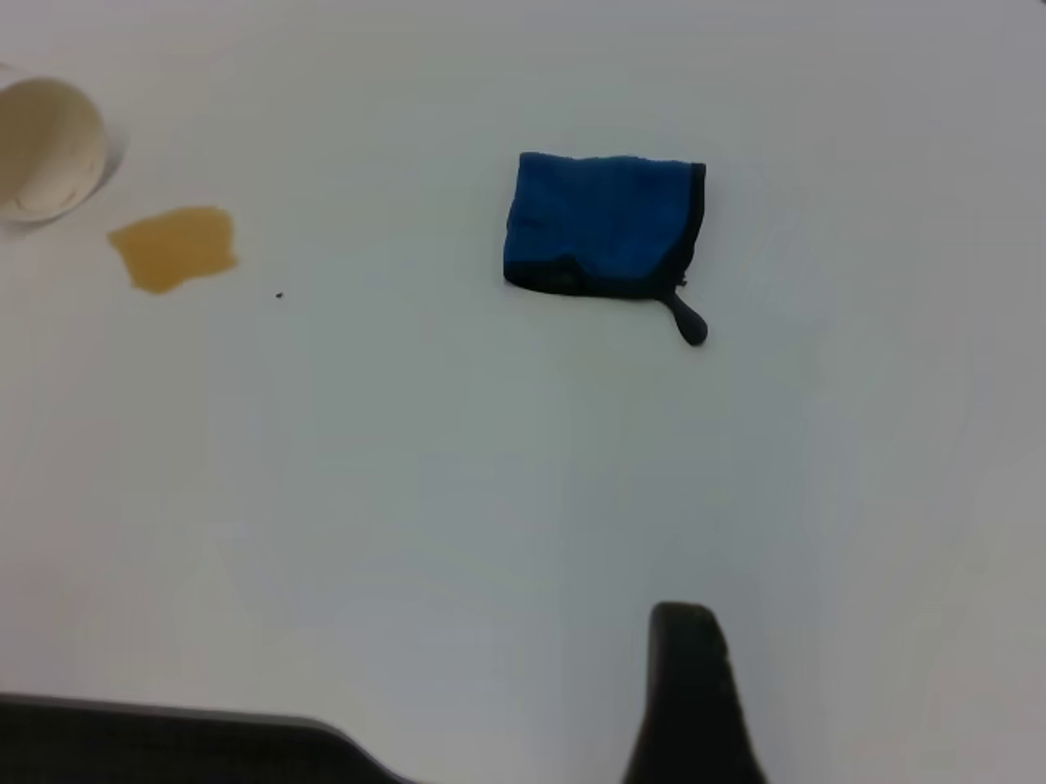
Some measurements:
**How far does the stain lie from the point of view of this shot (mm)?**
Around 614 mm.

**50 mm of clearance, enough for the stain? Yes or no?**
No.

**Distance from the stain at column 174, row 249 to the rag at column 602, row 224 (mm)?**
Around 263 mm.

